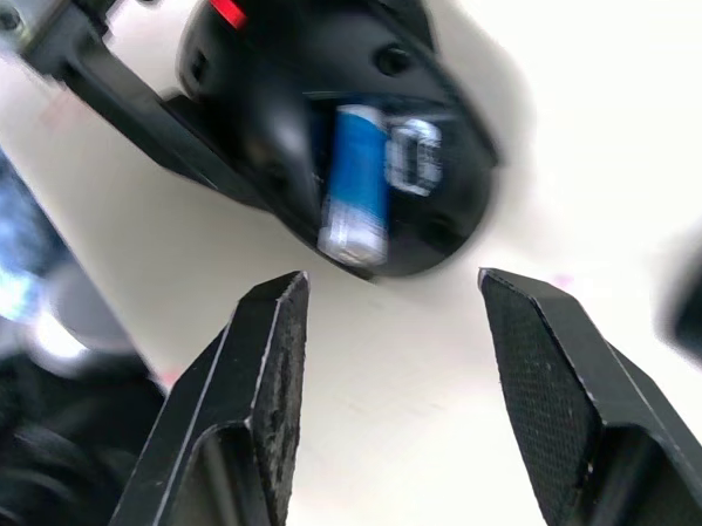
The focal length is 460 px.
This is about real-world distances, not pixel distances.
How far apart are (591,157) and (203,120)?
11.1 cm

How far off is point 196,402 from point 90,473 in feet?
0.887

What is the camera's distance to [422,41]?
11.9 cm

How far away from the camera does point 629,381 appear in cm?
6.1

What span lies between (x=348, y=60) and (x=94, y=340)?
27.4cm

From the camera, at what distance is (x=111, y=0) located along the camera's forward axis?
12.0cm

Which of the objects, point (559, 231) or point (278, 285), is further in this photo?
point (559, 231)

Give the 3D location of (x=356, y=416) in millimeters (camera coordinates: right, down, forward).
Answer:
(2, 49, 148)

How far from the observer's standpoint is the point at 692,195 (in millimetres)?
115

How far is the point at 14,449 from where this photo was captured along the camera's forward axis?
0.919 ft

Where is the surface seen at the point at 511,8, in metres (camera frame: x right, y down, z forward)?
(0.046, -0.073, 0.128)

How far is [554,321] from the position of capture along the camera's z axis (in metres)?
0.069

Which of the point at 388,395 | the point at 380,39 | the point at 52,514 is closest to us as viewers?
the point at 380,39

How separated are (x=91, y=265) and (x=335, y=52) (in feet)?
0.437

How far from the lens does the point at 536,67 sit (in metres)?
0.126

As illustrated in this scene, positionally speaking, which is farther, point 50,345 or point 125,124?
point 50,345

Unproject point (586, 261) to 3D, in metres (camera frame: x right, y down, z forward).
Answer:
(0.064, 0.000, 0.124)

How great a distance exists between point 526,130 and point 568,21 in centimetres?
3.1

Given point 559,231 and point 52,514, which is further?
point 52,514

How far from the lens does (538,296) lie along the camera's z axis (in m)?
0.075

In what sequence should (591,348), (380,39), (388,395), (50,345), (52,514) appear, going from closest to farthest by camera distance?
1. (591,348)
2. (380,39)
3. (388,395)
4. (52,514)
5. (50,345)

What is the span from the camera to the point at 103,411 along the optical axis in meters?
0.298

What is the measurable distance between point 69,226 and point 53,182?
2.1 centimetres
